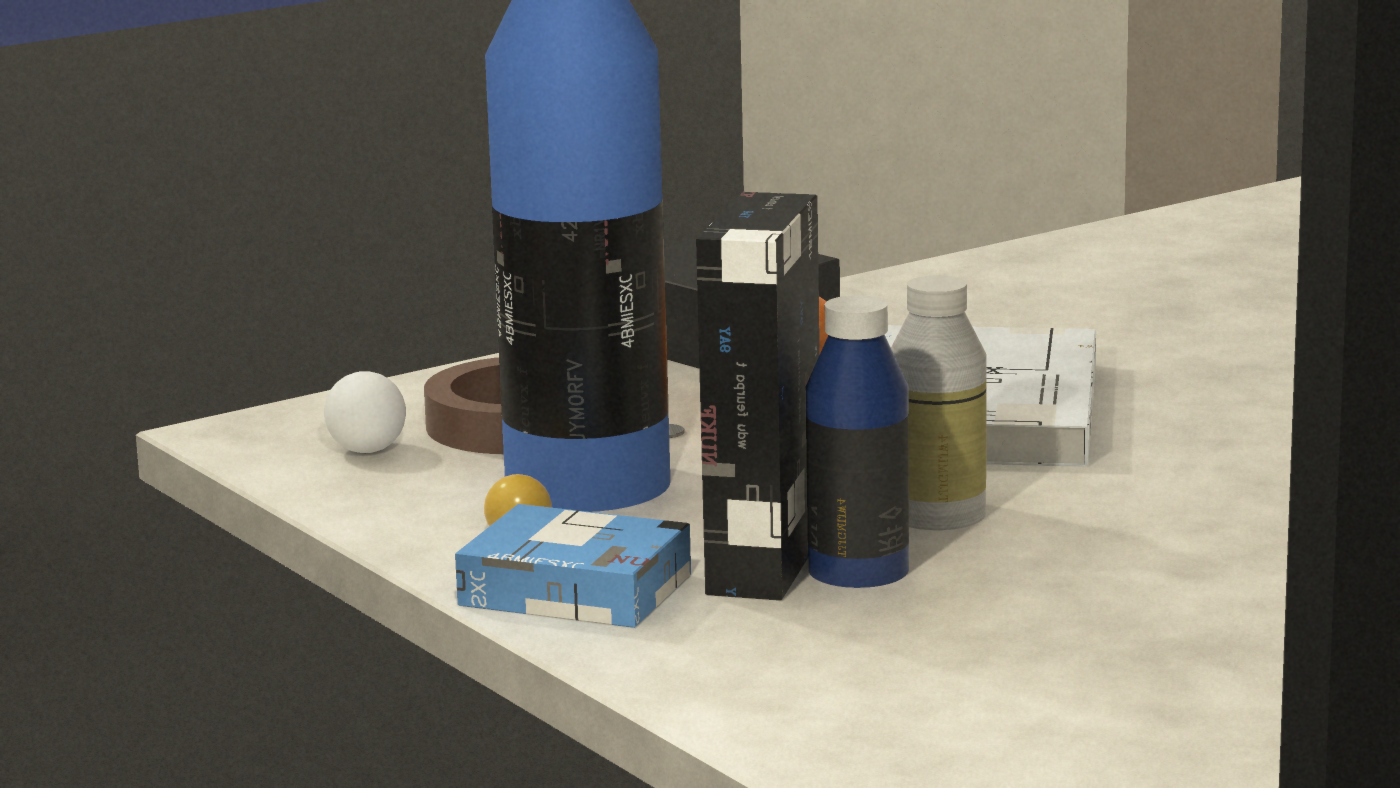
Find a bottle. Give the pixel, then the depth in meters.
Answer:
[857,451], 1.452 meters

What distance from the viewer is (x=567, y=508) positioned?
5.199 feet

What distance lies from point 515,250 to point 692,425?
0.673 ft

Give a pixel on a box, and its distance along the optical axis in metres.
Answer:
[756,389], 1.429 metres

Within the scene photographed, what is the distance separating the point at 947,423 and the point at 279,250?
3.194m

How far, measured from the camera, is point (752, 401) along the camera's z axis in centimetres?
143.2

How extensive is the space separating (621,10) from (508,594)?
0.994 feet

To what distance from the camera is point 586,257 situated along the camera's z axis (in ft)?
5.061

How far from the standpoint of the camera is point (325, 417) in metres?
1.672

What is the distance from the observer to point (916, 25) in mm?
3472

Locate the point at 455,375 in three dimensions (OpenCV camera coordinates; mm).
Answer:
(-139, -10, 1735)

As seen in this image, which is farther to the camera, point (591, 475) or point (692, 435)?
point (692, 435)

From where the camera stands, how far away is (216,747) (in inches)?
113.95

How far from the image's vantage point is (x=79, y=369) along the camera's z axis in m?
4.064

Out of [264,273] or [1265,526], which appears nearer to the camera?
[1265,526]

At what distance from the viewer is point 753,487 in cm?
144.5

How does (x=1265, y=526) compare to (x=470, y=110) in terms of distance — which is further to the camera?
(x=470, y=110)

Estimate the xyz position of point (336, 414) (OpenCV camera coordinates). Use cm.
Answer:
(-19.8, 1.1, 166.2)

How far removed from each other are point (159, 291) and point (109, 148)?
3.135ft
